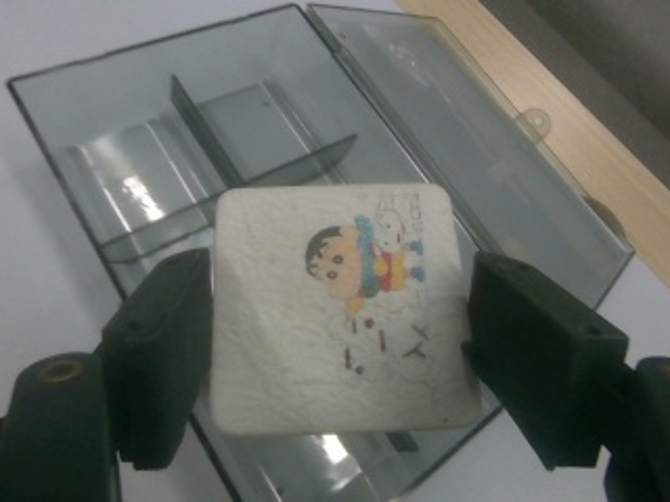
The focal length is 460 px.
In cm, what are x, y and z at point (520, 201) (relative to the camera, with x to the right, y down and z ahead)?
(10.0, -2.7, 25.5)

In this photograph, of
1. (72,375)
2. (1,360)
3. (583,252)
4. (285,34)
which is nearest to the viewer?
(72,375)

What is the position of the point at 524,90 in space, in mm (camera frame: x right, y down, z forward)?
(129, -110, 322)

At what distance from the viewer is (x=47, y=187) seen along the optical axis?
0.585ft

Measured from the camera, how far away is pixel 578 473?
0.206 meters

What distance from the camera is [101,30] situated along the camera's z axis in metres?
0.215

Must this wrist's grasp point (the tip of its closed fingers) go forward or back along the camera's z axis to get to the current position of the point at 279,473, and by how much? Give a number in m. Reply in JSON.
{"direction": "forward", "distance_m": 0.053}

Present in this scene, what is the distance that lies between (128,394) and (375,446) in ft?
0.451

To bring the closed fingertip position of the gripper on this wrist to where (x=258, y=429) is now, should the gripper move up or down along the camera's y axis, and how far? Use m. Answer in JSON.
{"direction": "down", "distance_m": 0.025}

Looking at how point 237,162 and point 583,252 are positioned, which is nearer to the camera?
point 237,162

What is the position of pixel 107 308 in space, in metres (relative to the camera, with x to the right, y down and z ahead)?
(-0.088, 0.022, 0.168)

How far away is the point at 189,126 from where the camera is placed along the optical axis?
20.1cm

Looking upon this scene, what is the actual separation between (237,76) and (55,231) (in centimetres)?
10.9

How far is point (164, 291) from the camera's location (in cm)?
7.7

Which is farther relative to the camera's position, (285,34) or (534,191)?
(534,191)

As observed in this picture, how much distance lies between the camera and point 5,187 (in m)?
0.173

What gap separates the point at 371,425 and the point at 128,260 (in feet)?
0.415

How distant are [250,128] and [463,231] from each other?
0.361 feet

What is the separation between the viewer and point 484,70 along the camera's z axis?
1.034ft

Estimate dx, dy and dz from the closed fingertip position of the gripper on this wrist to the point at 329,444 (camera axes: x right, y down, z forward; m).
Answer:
(-0.002, 0.066, 0.063)

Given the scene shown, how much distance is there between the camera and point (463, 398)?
0.289 ft

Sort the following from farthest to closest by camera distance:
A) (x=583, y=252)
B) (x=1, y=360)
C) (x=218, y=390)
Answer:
(x=583, y=252)
(x=1, y=360)
(x=218, y=390)

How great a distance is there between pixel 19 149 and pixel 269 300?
159mm

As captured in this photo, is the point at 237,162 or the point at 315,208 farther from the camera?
the point at 237,162

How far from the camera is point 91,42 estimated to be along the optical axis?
210 millimetres

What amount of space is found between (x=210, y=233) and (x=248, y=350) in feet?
0.372

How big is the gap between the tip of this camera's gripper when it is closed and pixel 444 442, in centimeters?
8.2
